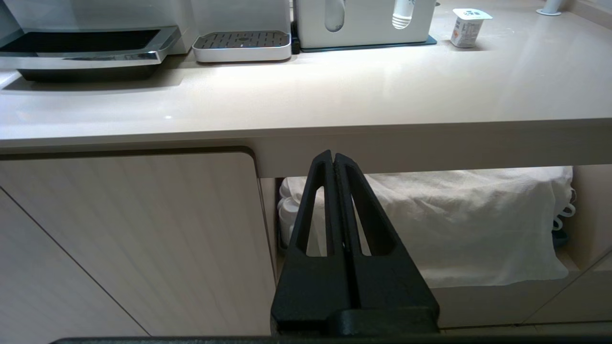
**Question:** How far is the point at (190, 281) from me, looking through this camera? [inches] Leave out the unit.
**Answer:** 28.4

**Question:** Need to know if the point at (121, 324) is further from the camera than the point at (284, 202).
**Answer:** Yes

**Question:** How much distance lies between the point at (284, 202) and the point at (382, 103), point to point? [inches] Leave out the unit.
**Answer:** 14.6

